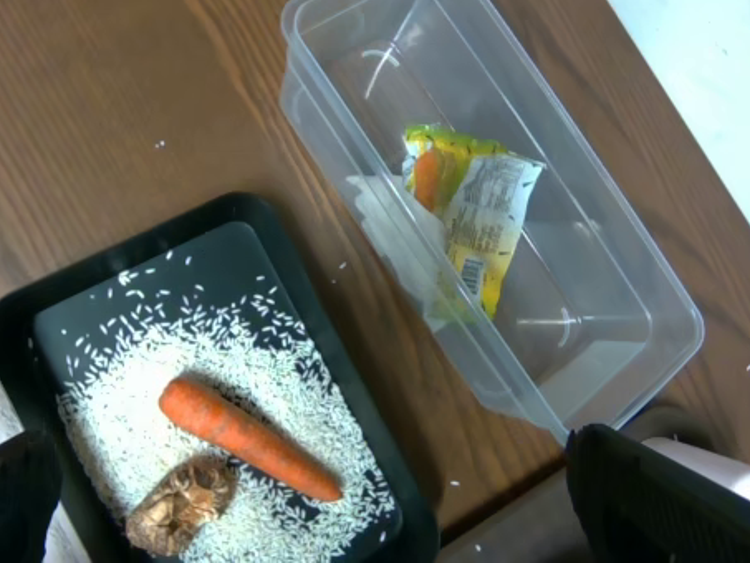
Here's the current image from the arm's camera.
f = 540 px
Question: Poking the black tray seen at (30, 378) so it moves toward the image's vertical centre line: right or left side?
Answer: Left.

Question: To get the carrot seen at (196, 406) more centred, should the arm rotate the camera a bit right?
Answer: No.

